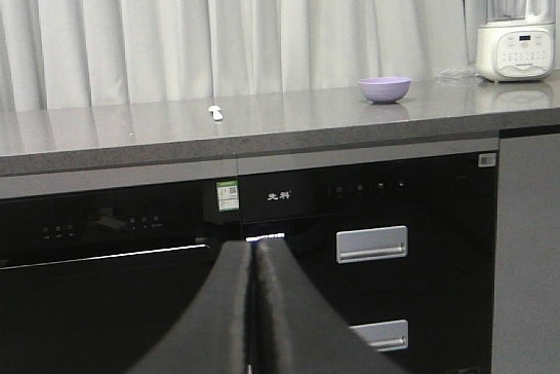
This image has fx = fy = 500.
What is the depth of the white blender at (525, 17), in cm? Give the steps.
True span: about 23.7 cm
Edges: (481, 17), (554, 17)
Apparent span = 554 - 481 = 73 px
Distance from the camera = focal length * true span / apparent span = 500 * 23.7 / 73 = 162.3 cm
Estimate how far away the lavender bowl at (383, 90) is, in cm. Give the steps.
True span: about 10.9 cm
Edges: (362, 90), (407, 90)
Apparent span = 407 - 362 = 45 px
Distance from the camera = focal length * true span / apparent span = 500 * 10.9 / 45 = 121.1 cm
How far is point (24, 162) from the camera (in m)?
1.012
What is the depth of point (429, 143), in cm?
106.1
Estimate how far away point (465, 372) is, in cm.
119.7
